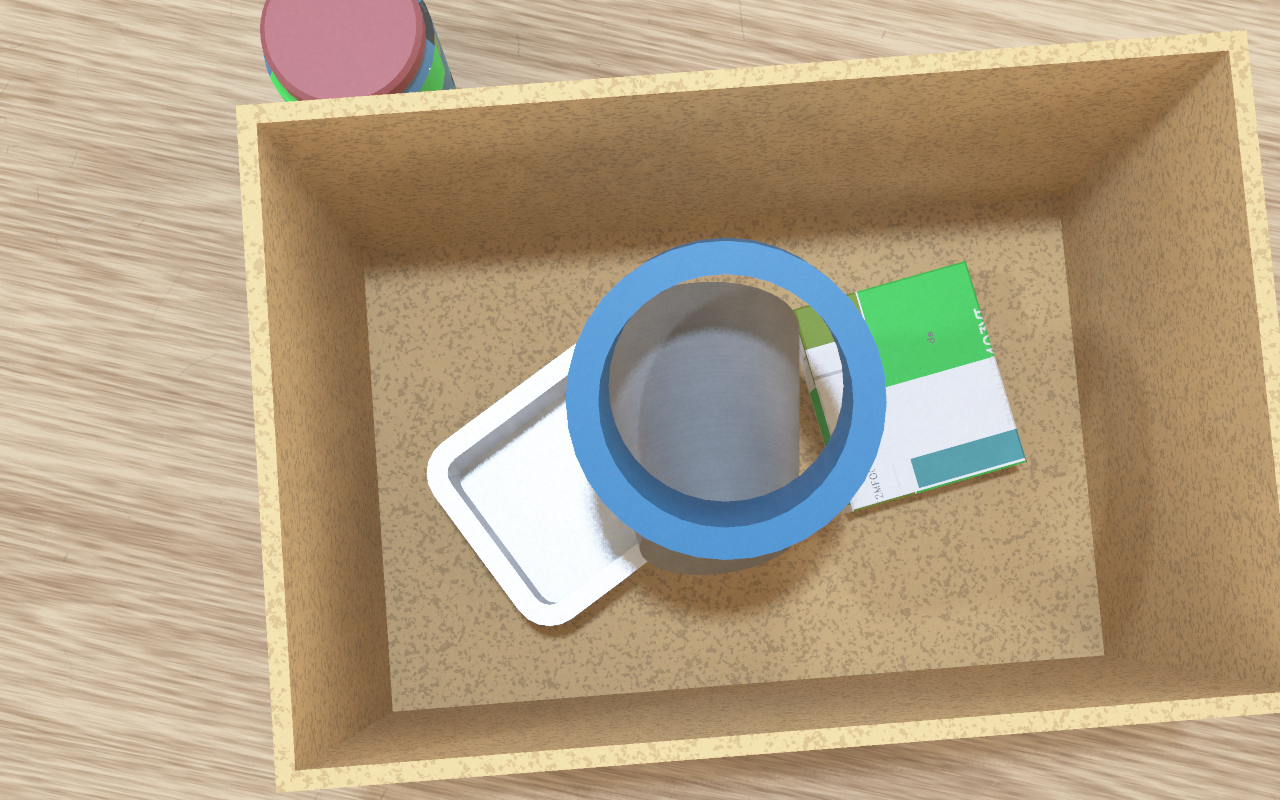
[INFO] distance from camera to the cup @ <710, 400> (m): 0.613
[INFO] viewer distance to the box @ <924, 383> (m): 0.724
[INFO] distance from camera to point <486, 663> (m): 0.742
[INFO] estimated 3D distance, the box @ <924, 383> to the cup @ <710, 400> (m): 0.142
[INFO] point <1110, 253> distance from point <1011, 190> (m): 0.062
[INFO] more remote of point <657, 448> and point <404, 262>: point <404, 262>
[INFO] true distance point <691, 208> to point <404, 262> (m): 0.124
